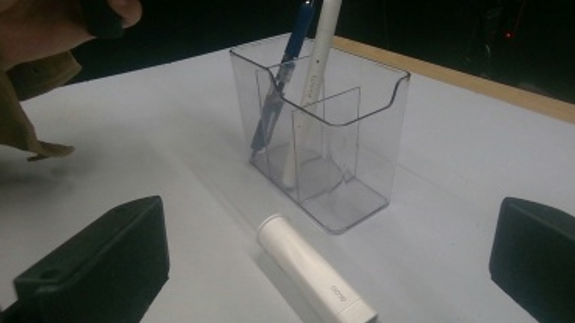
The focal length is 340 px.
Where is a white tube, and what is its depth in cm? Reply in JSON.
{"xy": [348, 316], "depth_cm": 16.7}
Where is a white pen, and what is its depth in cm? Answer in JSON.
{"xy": [310, 90], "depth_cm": 25.7}
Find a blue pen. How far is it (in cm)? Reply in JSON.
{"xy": [272, 103], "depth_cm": 22.9}
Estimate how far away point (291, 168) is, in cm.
24.6
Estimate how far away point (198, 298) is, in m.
0.20
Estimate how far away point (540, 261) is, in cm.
7.4
